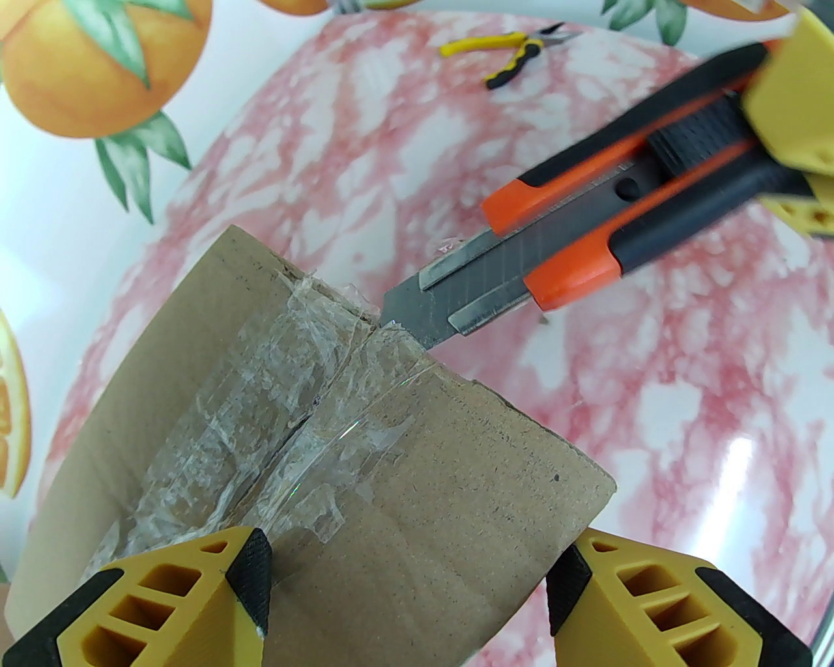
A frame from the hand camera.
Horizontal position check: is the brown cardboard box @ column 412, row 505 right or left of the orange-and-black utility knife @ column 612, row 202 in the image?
left
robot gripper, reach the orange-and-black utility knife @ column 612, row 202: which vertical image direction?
up
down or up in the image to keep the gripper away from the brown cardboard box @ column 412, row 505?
down
